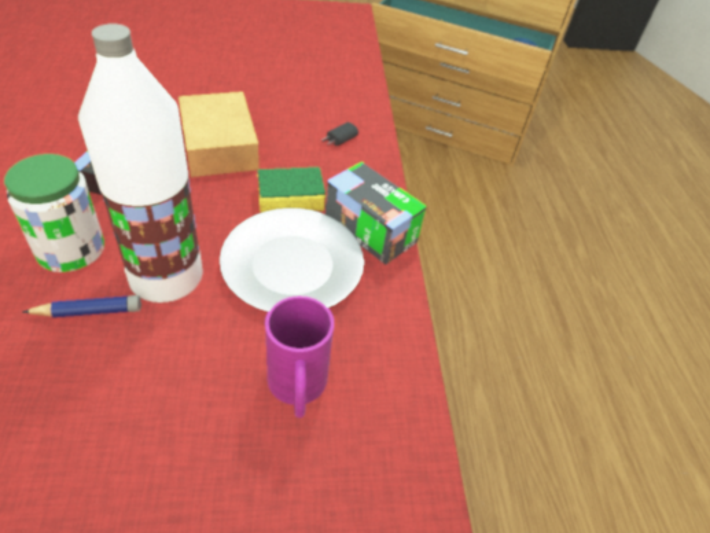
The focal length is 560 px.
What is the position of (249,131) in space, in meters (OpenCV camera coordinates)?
(-0.158, -0.201, 0.821)

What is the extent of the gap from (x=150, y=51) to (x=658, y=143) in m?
2.25

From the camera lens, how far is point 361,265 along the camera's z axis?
0.71 metres

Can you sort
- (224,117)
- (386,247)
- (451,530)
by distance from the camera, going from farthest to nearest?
(224,117), (386,247), (451,530)

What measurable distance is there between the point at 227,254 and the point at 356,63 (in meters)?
0.57

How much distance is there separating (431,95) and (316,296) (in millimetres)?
1686

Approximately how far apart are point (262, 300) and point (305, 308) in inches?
4.32

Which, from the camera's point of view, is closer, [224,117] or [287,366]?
[287,366]

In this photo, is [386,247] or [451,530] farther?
[386,247]

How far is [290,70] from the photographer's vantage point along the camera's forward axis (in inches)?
41.11

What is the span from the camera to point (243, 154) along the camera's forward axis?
0.81 meters

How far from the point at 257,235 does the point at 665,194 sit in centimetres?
203.4

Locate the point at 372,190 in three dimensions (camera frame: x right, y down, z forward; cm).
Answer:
(2.3, -10.0, 73.0)

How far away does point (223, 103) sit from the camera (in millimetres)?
862

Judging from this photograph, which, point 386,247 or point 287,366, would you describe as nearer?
point 287,366

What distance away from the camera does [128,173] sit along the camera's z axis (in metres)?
0.52

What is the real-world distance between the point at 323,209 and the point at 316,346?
311 mm

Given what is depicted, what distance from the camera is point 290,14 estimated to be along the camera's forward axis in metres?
1.20

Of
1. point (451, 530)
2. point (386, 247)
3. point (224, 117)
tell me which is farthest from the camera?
point (224, 117)

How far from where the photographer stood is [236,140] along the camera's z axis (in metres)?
0.80

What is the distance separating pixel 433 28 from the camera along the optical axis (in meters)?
1.83

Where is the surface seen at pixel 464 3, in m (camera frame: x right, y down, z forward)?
(0.376, -0.902, 1.884)

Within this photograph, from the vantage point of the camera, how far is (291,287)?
0.69 m
